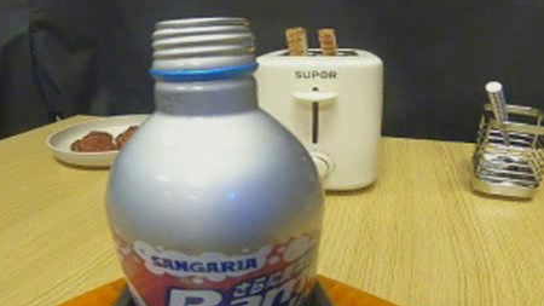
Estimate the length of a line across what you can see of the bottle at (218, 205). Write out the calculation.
Physical size ≈ 6.0 cm
Opposite edges: (106, 195), (320, 216)
Apparent size = √((320 - 106)² + (216 - 195)²) = 215 px
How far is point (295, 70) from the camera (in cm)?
37.1
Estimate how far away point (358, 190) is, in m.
0.375
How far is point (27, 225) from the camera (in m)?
0.338
